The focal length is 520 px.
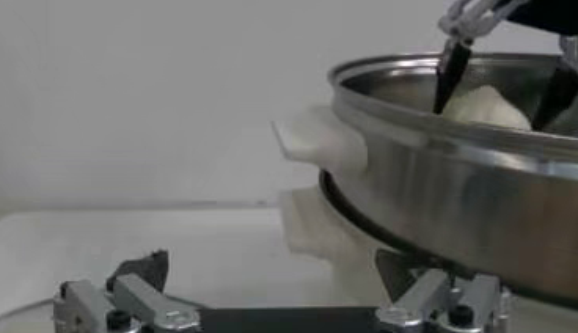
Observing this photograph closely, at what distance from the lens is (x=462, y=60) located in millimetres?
382

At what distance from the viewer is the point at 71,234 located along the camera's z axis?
58.1cm

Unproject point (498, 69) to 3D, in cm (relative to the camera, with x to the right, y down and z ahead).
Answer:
(17.5, -8.2, 44.5)

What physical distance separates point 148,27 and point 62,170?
0.697ft

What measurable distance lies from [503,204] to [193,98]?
459 millimetres

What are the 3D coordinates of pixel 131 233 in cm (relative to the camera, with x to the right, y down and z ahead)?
(-18.4, 7.7, 59.2)

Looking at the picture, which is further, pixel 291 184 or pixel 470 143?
pixel 291 184

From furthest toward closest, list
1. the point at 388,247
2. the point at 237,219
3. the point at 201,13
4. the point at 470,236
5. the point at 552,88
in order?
the point at 237,219 > the point at 201,13 > the point at 552,88 > the point at 388,247 > the point at 470,236

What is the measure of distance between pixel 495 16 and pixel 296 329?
288mm

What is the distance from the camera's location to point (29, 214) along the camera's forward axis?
624mm

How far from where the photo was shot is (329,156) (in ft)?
0.932

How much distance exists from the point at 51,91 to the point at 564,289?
0.566 meters

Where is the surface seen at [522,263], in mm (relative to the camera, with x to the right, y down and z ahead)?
(99, 41, 230)

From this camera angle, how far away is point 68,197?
2.114ft

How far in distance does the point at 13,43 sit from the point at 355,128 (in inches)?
18.74

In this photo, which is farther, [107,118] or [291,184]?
[291,184]

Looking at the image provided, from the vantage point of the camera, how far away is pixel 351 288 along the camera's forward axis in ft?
1.040

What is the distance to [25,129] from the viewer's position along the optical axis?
609 mm

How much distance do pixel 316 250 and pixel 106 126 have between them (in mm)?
407

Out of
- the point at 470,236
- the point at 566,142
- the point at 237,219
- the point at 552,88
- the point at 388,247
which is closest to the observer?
the point at 566,142

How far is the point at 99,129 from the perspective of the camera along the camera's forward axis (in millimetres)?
621

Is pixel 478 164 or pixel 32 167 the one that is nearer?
pixel 478 164

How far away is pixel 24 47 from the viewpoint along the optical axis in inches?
22.71
